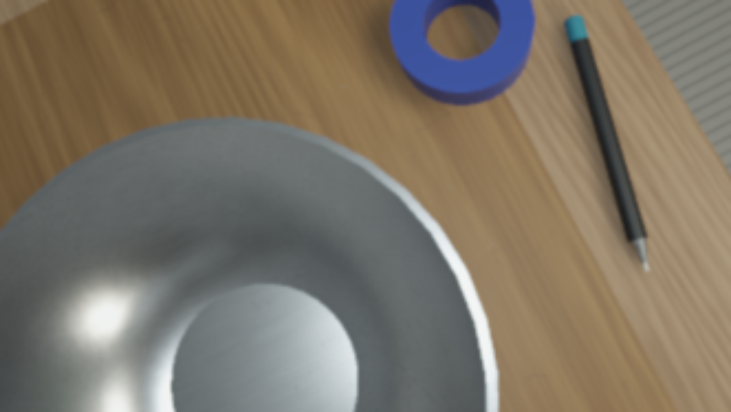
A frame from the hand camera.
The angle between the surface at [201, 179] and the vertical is 32 degrees.
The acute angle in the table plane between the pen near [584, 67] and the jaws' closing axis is 76 degrees.
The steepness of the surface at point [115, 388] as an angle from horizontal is 38 degrees.
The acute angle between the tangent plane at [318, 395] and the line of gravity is 90 degrees.
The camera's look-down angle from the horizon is 77 degrees.
